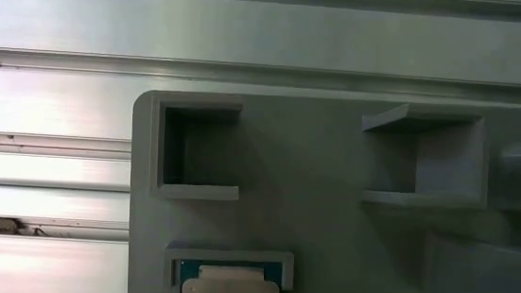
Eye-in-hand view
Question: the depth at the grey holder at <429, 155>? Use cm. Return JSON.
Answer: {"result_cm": 16.6}

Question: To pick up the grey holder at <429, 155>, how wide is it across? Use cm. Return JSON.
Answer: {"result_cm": 4.7}

